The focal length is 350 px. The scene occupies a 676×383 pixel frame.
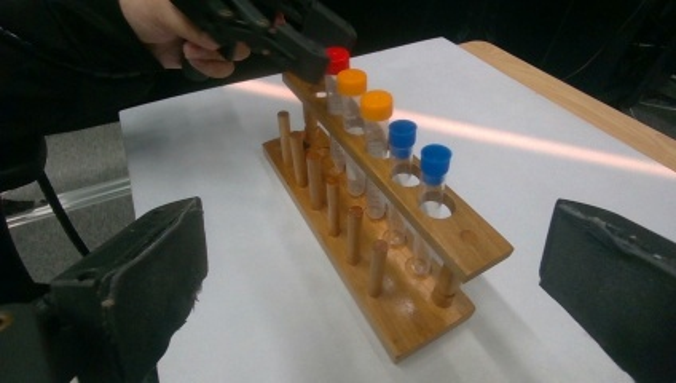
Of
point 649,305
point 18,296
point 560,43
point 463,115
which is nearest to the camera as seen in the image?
point 649,305

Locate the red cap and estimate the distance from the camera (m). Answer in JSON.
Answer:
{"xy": [335, 59], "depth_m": 0.239}

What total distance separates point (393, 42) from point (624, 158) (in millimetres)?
1143

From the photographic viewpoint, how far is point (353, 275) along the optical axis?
0.255m

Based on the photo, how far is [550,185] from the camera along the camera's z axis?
1.121 ft

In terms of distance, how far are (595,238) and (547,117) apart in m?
0.422

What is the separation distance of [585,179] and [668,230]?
7.6 centimetres

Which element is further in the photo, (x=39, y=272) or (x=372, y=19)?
(x=372, y=19)

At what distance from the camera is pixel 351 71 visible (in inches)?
9.34

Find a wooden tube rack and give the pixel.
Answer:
(415,232)

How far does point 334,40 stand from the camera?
0.257 m

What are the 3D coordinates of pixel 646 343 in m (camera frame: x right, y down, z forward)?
(0.056, 0.028, 0.062)

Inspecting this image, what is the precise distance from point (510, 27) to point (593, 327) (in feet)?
5.424

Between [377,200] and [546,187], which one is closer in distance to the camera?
[377,200]

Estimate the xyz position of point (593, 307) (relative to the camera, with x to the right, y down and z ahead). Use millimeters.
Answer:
(53, 24, 71)

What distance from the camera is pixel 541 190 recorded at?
33.7cm

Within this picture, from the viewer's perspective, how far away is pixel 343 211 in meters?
0.296

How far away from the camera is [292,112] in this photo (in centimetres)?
42.8

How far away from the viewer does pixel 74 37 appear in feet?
0.863
